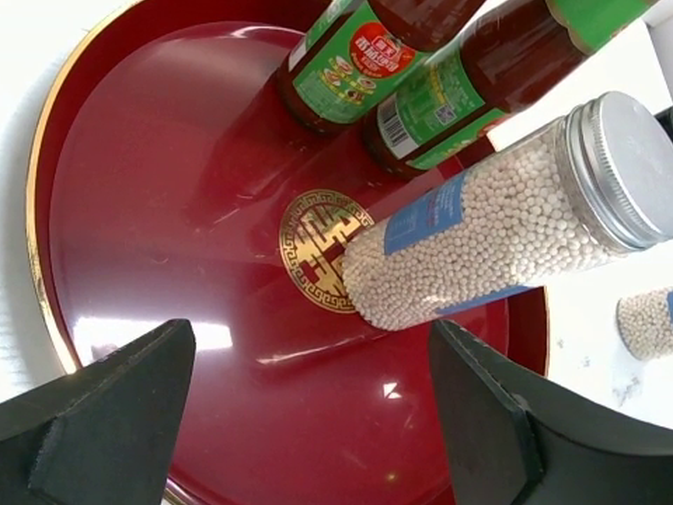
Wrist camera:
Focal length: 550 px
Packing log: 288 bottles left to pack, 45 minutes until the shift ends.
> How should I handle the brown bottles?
Grip one firmly around its body and set it down gently so it doesn't tip or break.
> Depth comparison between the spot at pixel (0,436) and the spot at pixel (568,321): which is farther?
the spot at pixel (568,321)
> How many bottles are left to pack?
There are 288 bottles left to pack.
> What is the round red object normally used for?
Holding or serving items
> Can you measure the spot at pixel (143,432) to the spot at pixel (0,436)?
43 mm
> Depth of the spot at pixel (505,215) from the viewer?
207 mm
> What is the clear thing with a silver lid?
A jar of small pale balls
